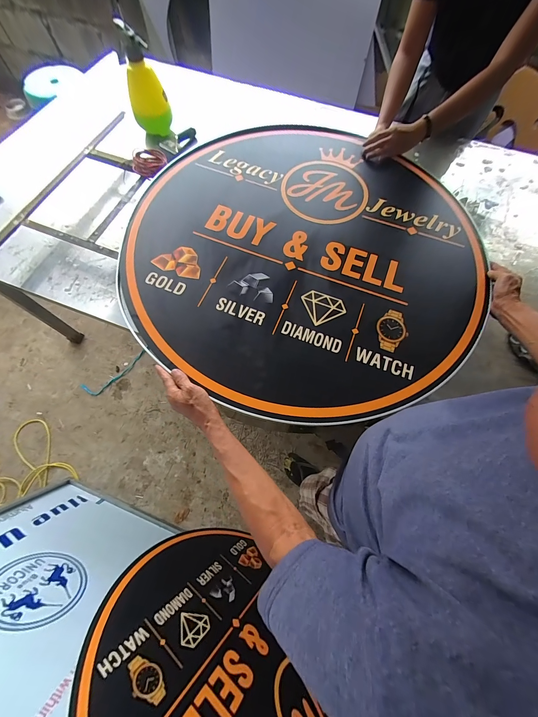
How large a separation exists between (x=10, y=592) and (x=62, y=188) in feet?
4.104

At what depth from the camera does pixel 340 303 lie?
2.001 ft

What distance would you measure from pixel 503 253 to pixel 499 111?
133.5cm

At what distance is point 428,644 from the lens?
138mm

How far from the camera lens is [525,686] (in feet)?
0.369

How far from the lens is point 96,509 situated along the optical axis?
45.99 inches

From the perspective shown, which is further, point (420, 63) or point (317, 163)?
point (420, 63)

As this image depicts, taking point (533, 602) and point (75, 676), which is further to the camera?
point (75, 676)

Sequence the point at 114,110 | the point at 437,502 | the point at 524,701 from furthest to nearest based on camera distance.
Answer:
the point at 114,110 > the point at 437,502 > the point at 524,701

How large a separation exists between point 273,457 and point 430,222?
44.39 inches

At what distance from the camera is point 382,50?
143.7cm

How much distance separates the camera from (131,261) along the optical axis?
0.623 meters

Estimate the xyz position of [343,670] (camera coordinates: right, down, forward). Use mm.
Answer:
(45, 187, 161)

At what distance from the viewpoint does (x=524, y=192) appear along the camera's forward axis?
3.325 ft

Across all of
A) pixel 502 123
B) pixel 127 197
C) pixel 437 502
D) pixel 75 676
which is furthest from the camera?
pixel 502 123

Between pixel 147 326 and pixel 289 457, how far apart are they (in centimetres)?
100.4

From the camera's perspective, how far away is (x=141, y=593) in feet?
2.677

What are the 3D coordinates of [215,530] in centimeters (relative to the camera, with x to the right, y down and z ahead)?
(-22.5, 72.5, 113.3)

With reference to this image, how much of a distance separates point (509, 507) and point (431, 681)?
10.3cm

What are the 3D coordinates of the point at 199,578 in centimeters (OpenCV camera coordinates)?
(-23.4, 73.8, 90.2)

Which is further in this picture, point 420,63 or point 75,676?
point 420,63

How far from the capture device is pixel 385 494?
0.304 m

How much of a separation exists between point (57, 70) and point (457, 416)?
1996 millimetres
